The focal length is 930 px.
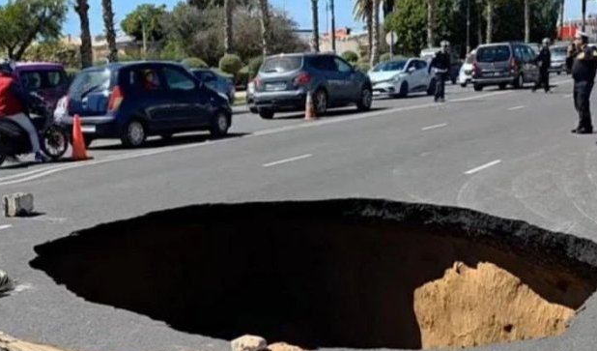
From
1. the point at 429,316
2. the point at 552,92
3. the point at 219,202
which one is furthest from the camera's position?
the point at 552,92

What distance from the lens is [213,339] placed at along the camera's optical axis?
540cm

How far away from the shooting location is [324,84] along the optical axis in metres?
26.0

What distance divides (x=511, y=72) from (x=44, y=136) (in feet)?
76.9

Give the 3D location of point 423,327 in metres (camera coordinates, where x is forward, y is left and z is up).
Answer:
(8.82, -1.19, -1.45)

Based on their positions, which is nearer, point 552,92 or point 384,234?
point 384,234

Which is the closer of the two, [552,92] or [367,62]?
[552,92]

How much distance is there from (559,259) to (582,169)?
5003 millimetres

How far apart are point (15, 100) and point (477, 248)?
32.2 feet

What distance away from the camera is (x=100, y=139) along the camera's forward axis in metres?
19.9

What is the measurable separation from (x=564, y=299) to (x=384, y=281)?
238 centimetres

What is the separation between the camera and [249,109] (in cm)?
3058

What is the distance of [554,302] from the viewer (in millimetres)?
7539

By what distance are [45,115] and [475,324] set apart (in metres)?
10.7

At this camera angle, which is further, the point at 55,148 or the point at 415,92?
the point at 415,92

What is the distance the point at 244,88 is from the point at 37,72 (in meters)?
23.0

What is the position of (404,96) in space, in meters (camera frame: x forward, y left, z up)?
(36.58, -4.17, 3.13)

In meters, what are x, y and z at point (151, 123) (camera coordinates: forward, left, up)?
(18.72, 2.98, 1.06)

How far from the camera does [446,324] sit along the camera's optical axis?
8.39 meters

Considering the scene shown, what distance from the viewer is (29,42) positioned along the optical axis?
6812 centimetres

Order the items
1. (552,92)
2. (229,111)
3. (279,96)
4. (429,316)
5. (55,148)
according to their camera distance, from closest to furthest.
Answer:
(429,316) → (55,148) → (229,111) → (279,96) → (552,92)

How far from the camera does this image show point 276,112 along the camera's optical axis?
2801 cm

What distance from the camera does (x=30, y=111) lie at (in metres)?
16.3
